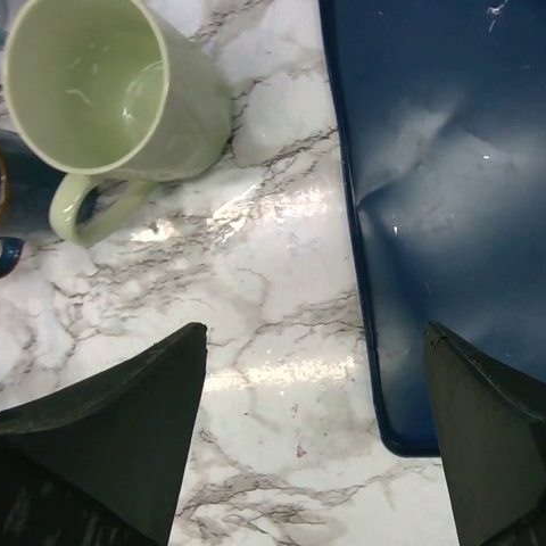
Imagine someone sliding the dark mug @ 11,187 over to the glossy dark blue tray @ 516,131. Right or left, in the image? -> right
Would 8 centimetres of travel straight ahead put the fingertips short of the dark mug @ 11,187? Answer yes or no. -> yes
